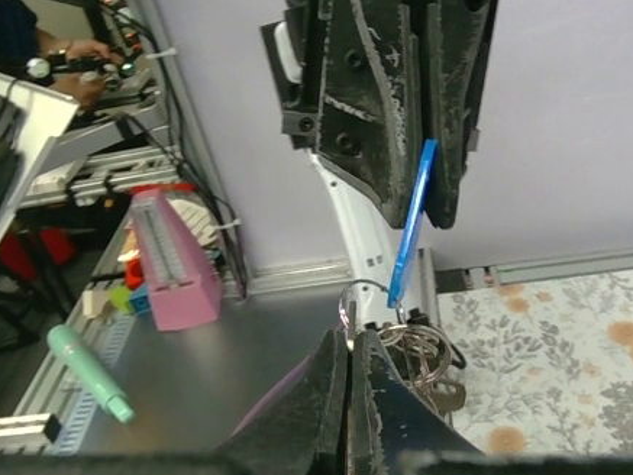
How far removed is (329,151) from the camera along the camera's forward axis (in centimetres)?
24.1

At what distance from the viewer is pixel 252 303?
96.3 centimetres

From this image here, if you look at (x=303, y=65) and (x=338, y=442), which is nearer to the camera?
(x=338, y=442)

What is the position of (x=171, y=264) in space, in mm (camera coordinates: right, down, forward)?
(-206, 39, 911)

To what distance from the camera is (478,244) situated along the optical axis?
96.1 centimetres

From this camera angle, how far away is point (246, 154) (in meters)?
0.899

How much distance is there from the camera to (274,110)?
856 millimetres

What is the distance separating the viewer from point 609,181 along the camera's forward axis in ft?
2.880

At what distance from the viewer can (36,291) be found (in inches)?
100.13

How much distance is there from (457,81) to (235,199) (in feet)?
2.530

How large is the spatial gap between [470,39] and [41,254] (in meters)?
2.265

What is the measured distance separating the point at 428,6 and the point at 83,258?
247.4 cm

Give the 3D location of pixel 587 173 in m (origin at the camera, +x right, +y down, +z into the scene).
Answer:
(0.387, -0.092, 0.873)

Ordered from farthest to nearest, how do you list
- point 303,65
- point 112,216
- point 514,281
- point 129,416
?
point 112,216
point 514,281
point 129,416
point 303,65

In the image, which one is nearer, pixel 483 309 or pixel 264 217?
pixel 483 309

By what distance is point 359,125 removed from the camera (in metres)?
0.234

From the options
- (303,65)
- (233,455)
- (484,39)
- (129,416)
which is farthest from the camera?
(129,416)

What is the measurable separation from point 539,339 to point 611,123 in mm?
312

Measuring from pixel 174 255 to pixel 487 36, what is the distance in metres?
0.730

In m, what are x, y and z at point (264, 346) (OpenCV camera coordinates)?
(-0.071, 0.153, 0.878)

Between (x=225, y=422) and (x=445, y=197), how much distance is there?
66.3cm

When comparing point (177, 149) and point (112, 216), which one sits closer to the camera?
point (177, 149)

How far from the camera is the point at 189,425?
31.05 inches
